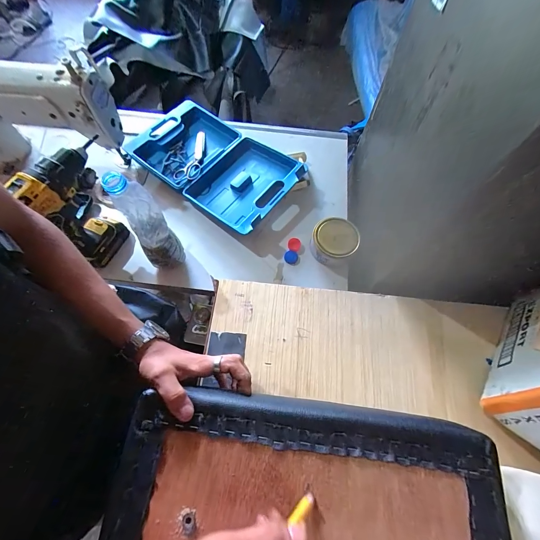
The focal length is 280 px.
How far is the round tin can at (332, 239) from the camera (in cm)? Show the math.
Endpoints: (336, 217), (336, 267)
True span ≈ 11.4 cm
Apparent span = 267 − 217 = 50 px
Depth = focal length × true span ÷ apparent span = 280 × 11.4 ÷ 50 = 63.8 cm
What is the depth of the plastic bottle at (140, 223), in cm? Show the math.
Endpoints: (113, 171), (175, 266)
True span ≈ 20.8 cm
Apparent span = √((175 − 113)² + (266 − 171)²) = 113 px
Depth = focal length × true span ÷ apparent span = 280 × 20.8 ÷ 113 = 51.5 cm
